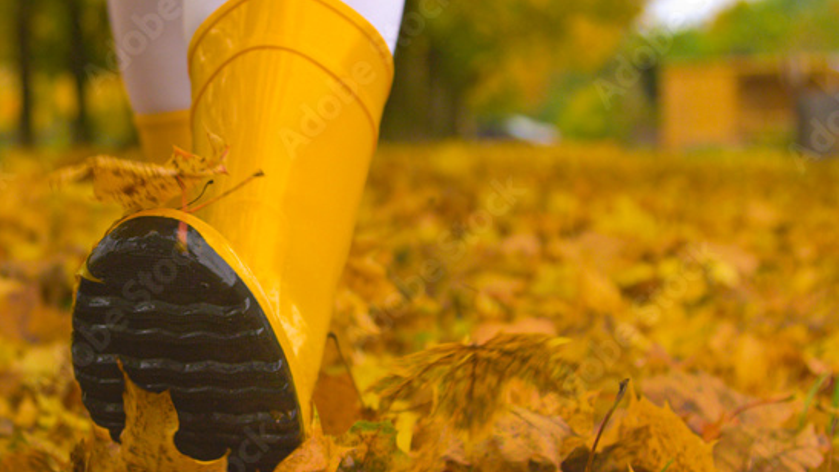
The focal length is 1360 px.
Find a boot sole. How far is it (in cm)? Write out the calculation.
Pixel: (184, 344)
Edge pixels: (98, 242), (279, 460)
Size in pixels = √((279 − 98)² + (460 − 242)²) = 283 px
Real size ≈ 15.2 cm
Distance from the camera = focal length × real size ÷ size in pixels = 1360 × 15.2 ÷ 283 = 73.0 cm
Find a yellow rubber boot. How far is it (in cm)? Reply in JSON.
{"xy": [250, 232], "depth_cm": 78.5}
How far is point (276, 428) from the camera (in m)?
0.734
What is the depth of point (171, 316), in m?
0.717
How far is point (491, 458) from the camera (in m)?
0.814
